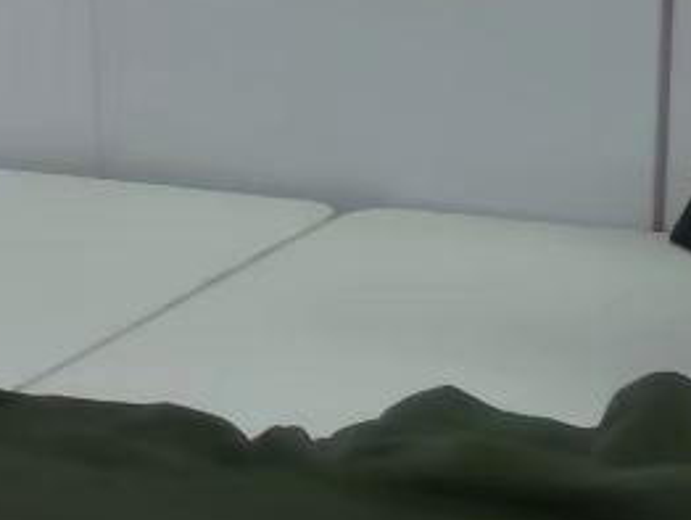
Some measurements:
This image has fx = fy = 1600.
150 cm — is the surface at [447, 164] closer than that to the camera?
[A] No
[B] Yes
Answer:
B
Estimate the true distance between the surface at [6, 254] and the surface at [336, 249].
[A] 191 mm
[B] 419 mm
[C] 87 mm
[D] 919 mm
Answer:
A
